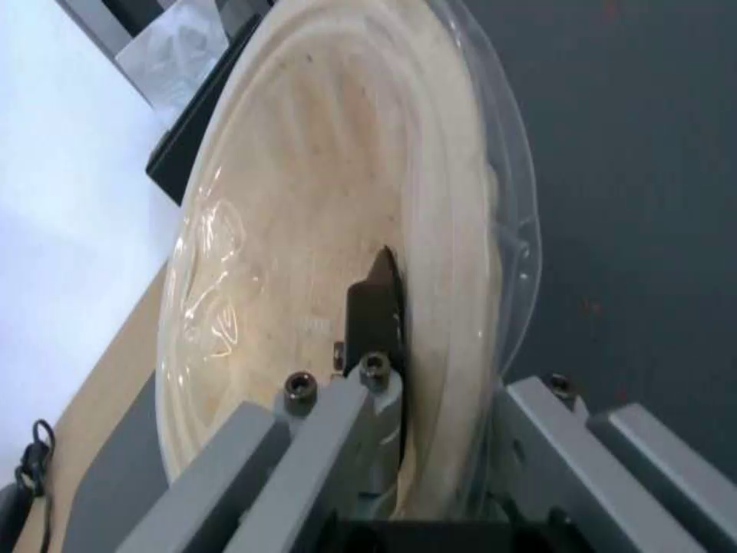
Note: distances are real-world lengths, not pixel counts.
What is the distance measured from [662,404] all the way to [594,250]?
0.044 meters

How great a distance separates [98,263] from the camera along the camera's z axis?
1.857 feet

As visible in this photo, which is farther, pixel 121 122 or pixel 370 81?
pixel 121 122

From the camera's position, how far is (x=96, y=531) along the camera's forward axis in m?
0.284

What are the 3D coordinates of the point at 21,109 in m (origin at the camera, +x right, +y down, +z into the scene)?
(-0.462, -0.166, 0.491)

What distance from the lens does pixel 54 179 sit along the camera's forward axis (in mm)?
522

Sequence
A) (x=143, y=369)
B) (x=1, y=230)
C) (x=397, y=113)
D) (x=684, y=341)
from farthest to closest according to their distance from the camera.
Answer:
(x=1, y=230) > (x=143, y=369) > (x=397, y=113) > (x=684, y=341)

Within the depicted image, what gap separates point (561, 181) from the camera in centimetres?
15.1

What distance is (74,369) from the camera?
58.4 centimetres

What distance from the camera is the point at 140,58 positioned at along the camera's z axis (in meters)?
0.438

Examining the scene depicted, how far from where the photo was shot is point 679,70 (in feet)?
0.455

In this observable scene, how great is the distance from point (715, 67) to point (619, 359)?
0.090 metres

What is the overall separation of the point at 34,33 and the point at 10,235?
207 millimetres

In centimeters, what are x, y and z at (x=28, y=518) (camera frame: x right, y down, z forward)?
(-39.8, 21.2, 43.2)

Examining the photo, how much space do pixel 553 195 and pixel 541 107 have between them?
46 millimetres

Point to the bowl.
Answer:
[307,231]

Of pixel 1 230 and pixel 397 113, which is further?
pixel 1 230

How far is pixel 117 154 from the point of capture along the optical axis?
1.793 ft
